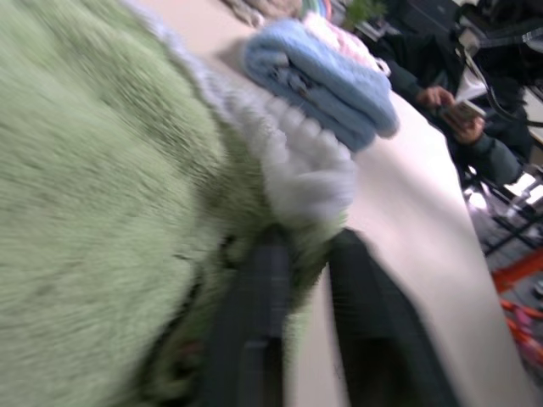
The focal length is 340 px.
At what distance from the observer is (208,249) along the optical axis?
0.304 ft

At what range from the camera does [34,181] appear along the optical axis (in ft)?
0.248

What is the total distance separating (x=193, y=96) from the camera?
11.4 centimetres

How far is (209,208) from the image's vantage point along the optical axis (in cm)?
9.9

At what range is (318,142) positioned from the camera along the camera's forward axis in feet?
0.351

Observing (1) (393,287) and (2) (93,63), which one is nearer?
(1) (393,287)

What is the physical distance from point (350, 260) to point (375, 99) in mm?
253

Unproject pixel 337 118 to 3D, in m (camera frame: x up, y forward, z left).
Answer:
(0.077, 0.293, -0.057)

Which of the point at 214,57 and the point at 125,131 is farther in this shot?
the point at 214,57

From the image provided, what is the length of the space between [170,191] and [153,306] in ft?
0.105

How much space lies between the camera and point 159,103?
0.102 m

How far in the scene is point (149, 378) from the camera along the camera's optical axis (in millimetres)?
70

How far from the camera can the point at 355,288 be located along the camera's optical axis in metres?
0.071

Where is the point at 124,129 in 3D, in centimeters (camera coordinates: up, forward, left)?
(2.2, 9.4, 4.2)

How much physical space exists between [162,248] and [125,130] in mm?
36

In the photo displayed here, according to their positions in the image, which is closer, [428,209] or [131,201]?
[131,201]

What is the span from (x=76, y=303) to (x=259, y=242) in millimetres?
41

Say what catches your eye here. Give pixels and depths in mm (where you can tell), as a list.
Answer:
- seated person (501, 161)
- light blue folded towel (322, 69): 283 mm
